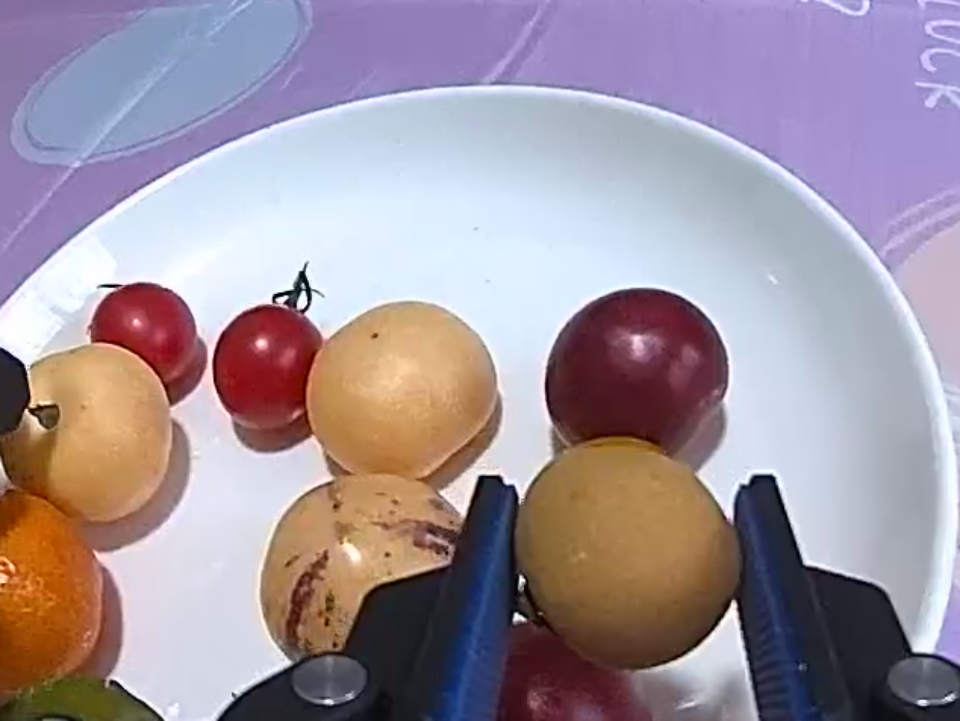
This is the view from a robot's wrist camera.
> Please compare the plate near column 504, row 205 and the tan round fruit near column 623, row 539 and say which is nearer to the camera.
the tan round fruit
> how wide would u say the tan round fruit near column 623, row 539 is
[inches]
1.2 inches
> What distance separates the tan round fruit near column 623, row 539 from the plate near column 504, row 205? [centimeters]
17.5 centimeters
